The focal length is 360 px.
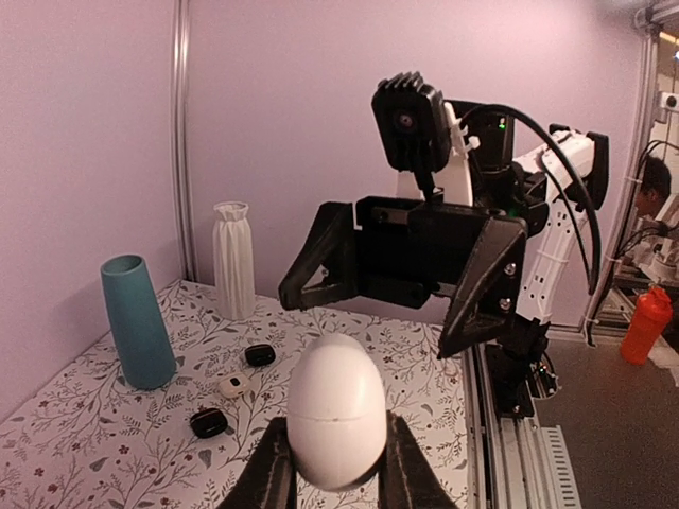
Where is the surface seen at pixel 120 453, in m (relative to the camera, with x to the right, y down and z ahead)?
(-0.304, 0.287, 0.392)

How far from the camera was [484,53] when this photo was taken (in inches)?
23.15

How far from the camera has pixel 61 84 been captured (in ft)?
1.449

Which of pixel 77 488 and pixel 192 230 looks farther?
pixel 192 230

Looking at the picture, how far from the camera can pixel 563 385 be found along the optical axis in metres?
0.561

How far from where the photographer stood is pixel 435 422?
1.651 ft

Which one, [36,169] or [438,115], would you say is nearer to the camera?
[438,115]

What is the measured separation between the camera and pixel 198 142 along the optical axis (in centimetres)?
79.8

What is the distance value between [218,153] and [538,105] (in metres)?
0.705

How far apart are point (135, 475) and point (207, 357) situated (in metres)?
0.274

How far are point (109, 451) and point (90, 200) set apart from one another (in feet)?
1.443

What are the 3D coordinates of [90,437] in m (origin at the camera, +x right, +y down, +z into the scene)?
(-0.365, 0.279, 0.402)

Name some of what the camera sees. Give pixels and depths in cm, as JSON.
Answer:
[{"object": "charging case", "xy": [336, 411], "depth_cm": 7.2}, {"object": "white ribbed vase", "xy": [236, 260], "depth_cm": 68.8}, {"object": "teal cup", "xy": [139, 321], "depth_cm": 47.6}]

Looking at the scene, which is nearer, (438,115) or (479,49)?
(438,115)

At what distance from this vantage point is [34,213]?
1.460 feet

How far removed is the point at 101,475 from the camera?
0.350m

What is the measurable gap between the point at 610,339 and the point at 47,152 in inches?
48.34

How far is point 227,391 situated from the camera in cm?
52.3
